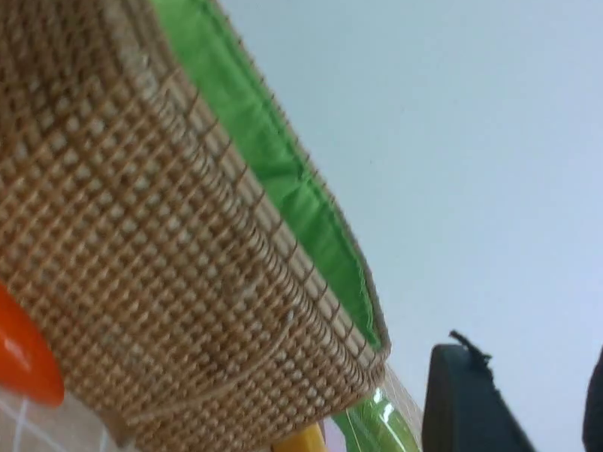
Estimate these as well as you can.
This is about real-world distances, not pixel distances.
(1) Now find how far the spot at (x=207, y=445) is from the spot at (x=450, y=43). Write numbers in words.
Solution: Fifty-eight centimetres.
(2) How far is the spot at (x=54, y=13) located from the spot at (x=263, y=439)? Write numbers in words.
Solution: Twenty-three centimetres.
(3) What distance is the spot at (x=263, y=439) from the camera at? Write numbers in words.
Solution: Thirty-six centimetres.
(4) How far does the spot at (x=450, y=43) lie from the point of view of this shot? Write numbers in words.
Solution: Seventy-nine centimetres.
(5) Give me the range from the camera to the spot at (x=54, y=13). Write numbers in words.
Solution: Twenty-six centimetres.
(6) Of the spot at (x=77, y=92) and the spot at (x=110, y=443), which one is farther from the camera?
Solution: The spot at (x=110, y=443).
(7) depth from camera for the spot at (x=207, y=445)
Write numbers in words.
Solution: Thirty-five centimetres.
